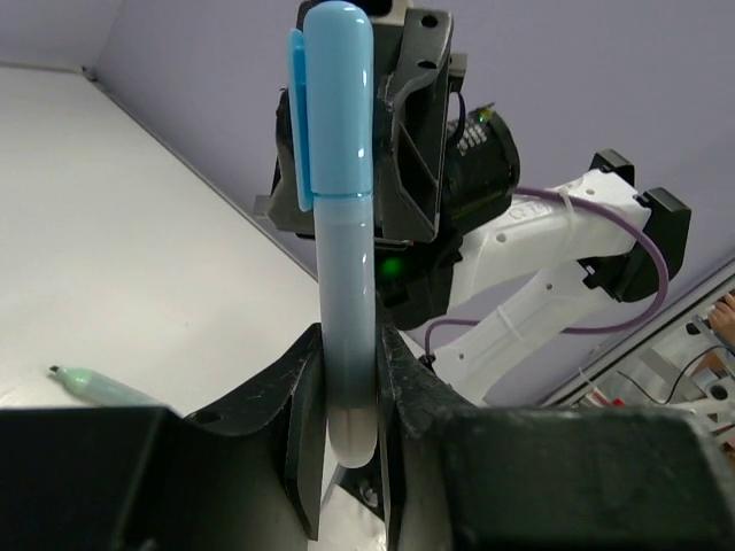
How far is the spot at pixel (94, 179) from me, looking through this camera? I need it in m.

roughly 0.595 meters

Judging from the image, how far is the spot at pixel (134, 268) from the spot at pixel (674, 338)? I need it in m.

roughly 0.829 meters

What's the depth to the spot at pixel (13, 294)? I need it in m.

roughly 0.408 meters

